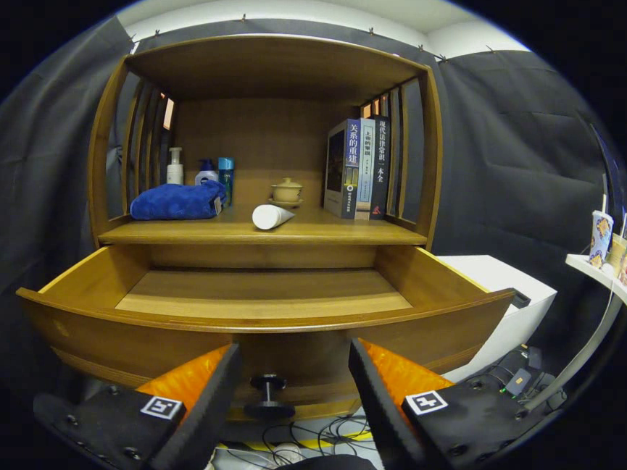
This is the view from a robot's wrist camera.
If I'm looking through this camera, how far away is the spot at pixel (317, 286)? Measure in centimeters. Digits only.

44

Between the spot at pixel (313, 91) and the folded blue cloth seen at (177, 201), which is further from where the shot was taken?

spot at pixel (313, 91)

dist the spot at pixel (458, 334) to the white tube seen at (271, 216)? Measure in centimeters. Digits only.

30

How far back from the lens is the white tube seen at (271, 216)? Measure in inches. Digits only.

14

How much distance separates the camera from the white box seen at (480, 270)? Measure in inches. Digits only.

25

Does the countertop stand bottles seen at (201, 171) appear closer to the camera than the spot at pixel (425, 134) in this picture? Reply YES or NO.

NO

